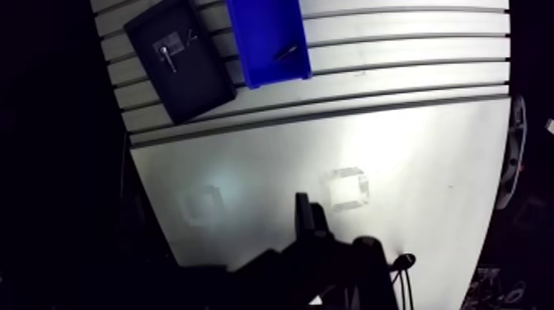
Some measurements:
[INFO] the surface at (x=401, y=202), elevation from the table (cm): 0.0
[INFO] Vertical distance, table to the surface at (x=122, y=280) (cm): 47.9
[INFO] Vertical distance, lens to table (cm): 54.2
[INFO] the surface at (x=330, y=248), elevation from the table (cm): 45.0
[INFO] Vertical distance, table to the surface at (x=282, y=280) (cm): 47.2
